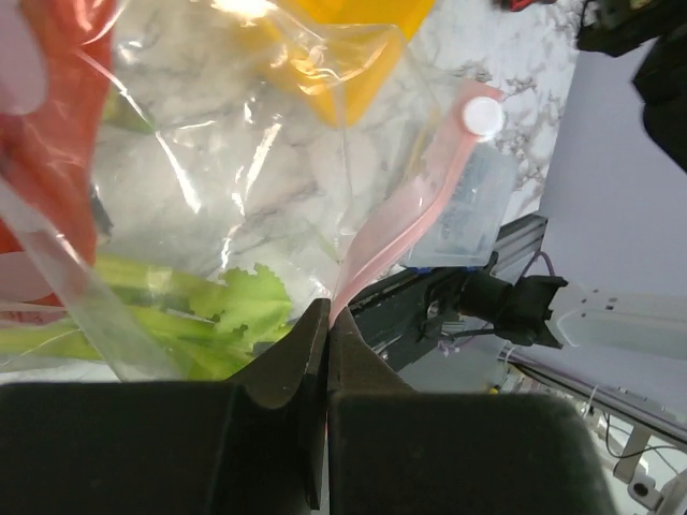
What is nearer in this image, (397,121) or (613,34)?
(613,34)

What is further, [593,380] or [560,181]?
[593,380]

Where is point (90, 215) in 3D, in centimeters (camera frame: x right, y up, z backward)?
(-12.8, 2.4, -20.9)

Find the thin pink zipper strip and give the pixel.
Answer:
[408,205]

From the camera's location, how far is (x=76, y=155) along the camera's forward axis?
0.194 m

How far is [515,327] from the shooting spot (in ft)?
1.724

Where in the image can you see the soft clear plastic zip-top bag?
[248, 141]

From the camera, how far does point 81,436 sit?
0.032 m

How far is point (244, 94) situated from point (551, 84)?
0.540 meters

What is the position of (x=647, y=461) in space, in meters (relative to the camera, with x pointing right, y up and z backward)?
(0.577, -0.381, -0.796)

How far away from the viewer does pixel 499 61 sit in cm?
48.1

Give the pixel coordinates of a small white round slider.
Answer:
(483, 117)

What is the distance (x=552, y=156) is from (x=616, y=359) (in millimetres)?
395

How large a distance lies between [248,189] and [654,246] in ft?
2.327

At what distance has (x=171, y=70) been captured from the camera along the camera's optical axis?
0.221 metres

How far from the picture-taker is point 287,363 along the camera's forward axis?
0.090 metres

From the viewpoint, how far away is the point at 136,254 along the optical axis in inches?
9.45

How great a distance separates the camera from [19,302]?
0.657 ft

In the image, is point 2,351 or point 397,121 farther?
point 397,121

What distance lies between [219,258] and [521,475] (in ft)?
0.896
